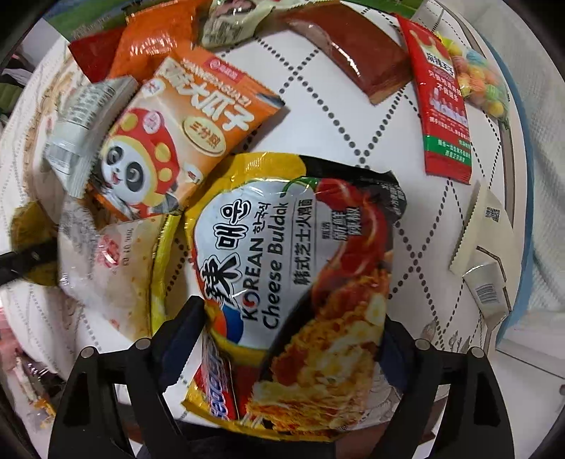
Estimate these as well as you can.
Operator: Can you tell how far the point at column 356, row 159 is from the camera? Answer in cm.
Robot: approximately 12.0 centimeters
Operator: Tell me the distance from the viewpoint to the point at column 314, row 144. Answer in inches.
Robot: approximately 4.7 inches
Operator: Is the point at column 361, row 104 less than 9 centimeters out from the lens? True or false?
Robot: false
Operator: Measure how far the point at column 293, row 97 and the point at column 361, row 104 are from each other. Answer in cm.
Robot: approximately 4.6 centimeters
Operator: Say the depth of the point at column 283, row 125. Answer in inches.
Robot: approximately 4.7 inches
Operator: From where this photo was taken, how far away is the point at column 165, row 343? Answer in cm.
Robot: approximately 6.8 centimeters
